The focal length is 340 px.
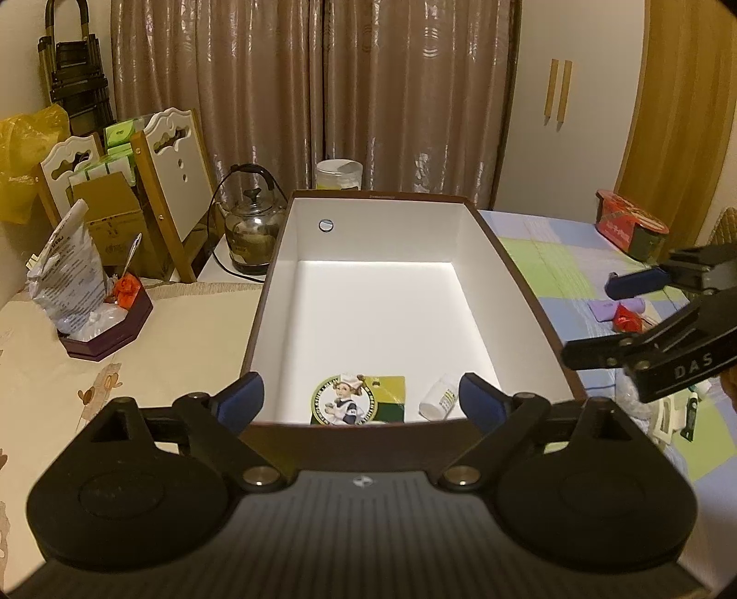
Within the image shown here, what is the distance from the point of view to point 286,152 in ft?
4.777

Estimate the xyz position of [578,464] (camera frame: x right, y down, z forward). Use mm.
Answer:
(45, 36, 55)

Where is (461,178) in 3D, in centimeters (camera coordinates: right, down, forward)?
(47.5, -54.6, 151.9)

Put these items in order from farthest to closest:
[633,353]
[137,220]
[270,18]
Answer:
1. [270,18]
2. [137,220]
3. [633,353]

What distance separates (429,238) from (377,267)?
8.8 centimetres

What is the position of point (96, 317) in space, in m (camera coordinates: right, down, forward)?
(-0.679, 0.061, 0.684)

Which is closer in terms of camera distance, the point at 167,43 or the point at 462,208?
the point at 462,208

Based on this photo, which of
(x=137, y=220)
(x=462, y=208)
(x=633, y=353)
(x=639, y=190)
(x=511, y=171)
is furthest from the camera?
(x=511, y=171)

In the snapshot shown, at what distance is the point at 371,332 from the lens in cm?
41.1

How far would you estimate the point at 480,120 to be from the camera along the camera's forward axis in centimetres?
132.6

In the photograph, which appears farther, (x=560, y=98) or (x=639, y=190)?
(x=560, y=98)

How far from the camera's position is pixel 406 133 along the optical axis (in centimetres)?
142.8

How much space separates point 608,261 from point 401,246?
44.9 centimetres

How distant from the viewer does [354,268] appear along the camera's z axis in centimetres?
50.7

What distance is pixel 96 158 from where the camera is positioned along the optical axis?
3.095 ft

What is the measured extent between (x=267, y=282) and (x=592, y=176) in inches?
37.25

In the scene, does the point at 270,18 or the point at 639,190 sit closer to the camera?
the point at 639,190

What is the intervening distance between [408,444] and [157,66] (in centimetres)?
178.9

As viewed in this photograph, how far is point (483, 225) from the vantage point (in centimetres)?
40.6

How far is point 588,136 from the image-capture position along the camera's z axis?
76.5cm

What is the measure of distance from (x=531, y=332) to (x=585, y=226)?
0.582m

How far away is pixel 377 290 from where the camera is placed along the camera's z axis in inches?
18.58

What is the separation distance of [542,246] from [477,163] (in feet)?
3.355
